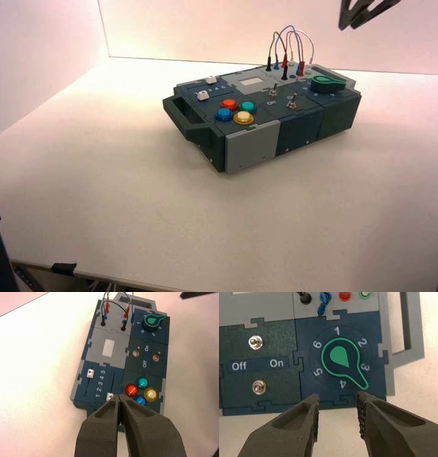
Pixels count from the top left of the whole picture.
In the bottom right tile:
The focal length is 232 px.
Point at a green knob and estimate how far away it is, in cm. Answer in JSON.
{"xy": [340, 358], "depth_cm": 25.0}
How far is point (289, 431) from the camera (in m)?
0.084
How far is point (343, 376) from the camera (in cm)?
25.0
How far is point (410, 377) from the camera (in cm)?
35.1
